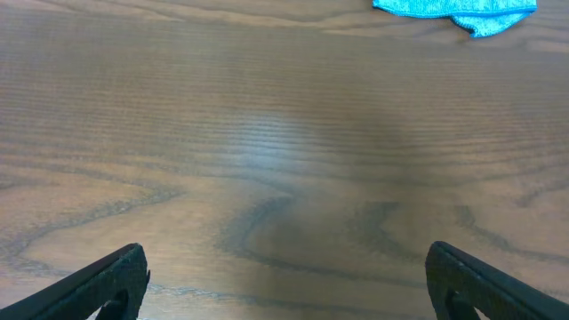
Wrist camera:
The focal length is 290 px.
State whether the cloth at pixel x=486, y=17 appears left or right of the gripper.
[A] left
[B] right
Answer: B
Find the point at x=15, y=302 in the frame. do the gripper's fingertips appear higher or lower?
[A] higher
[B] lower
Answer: A
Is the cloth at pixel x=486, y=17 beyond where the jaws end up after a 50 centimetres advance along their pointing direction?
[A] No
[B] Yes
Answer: A
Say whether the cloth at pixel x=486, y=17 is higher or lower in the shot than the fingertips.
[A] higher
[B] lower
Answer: A
